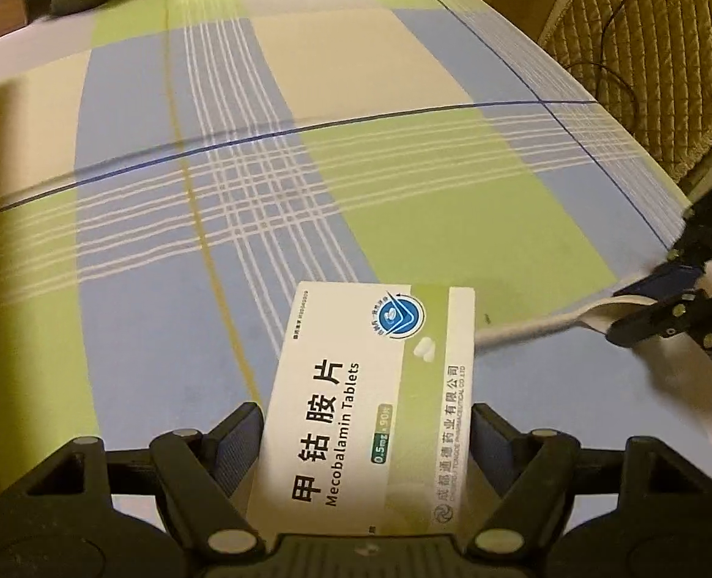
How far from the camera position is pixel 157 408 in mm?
179

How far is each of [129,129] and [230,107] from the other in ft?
0.234

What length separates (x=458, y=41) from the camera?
0.395 meters

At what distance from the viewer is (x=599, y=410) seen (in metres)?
0.207

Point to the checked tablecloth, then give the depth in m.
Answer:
(229,187), 0.251 m

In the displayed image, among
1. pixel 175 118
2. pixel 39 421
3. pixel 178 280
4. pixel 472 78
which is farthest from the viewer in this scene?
pixel 472 78

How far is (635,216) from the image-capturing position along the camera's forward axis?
0.299 metres

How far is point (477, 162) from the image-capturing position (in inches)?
11.65

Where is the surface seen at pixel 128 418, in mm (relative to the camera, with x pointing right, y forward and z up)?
(-98, 174, -55)

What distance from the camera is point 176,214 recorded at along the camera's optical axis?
235 millimetres

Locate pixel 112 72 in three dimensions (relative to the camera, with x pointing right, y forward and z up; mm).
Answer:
(-195, 298, 174)

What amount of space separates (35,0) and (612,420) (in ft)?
2.019

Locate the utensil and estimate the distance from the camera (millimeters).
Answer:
(534, 328), 229 millimeters

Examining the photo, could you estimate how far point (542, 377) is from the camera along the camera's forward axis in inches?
8.42

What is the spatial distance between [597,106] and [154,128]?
399mm

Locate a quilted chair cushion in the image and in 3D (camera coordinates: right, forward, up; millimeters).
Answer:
(663,40), at (541, 583, 448)

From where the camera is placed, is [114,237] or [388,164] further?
[388,164]

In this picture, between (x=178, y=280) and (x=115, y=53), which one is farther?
(x=115, y=53)

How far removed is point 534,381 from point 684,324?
8.2 cm

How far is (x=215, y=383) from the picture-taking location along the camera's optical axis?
190 mm
